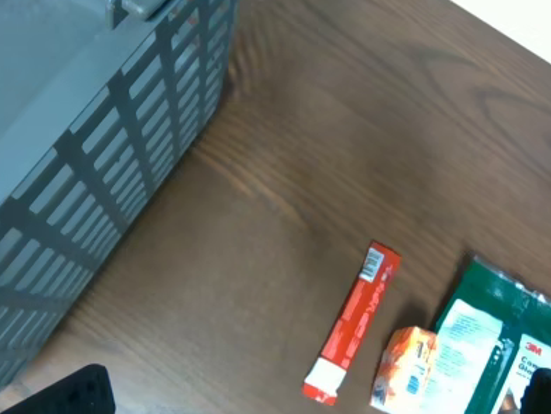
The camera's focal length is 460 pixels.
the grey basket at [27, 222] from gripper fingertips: 187 millimeters
